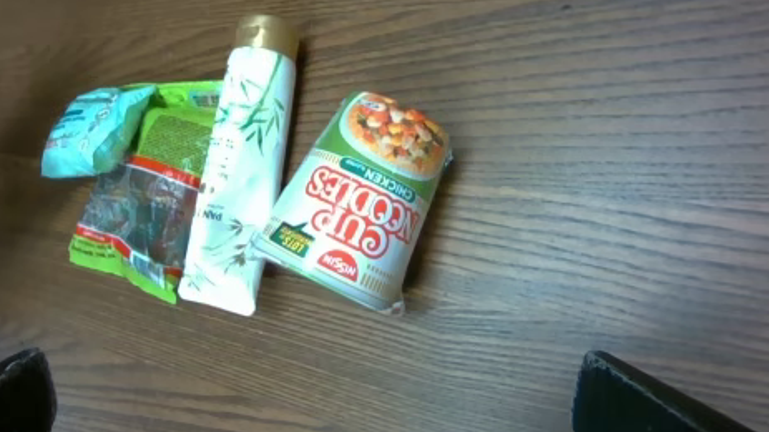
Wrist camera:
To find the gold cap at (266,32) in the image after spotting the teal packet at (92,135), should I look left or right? Right
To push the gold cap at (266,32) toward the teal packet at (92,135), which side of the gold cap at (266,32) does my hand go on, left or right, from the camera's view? Right
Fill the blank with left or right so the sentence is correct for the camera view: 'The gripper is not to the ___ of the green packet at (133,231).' Left
